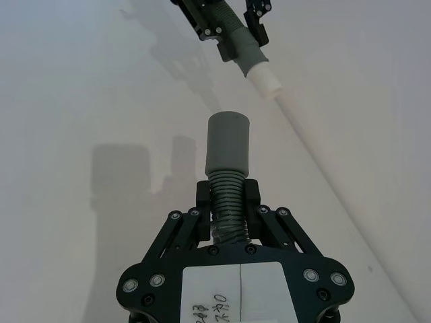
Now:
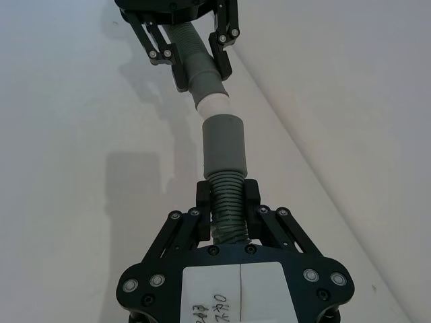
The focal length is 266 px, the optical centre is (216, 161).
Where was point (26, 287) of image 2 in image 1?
[50, 266]
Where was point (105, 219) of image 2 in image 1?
[119, 202]
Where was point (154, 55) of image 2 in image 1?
moved
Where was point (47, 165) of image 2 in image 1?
[61, 151]
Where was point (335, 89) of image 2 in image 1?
[333, 77]
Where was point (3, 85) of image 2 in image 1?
[13, 71]
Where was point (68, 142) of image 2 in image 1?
[79, 129]
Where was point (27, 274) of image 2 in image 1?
[49, 254]
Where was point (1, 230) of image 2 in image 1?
[22, 213]
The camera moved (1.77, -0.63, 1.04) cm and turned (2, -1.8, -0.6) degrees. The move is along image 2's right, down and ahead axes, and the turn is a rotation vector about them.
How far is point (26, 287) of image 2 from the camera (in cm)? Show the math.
In image 1: (50, 266)
Lens distortion: small
Corrected for the turn = (50, 266) rotated by (-2, 1.8, 0.6) degrees = (58, 273)
Disparity in x = 58 − 26 = 32 px
Pixels from centre = 58 − 216 = -158 px
Depth = (focal length × move right − pixels from centre × move ahead) / disparity = (266 × 1.77 − (-158) × 1.04) / 32 = (470.82 − (-164.32)) / 32 = 635.14 / 32 = 19.8 cm
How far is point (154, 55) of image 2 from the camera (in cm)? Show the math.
In image 1: it moved, so can't triangulate
Depth ≈ 18.2 cm
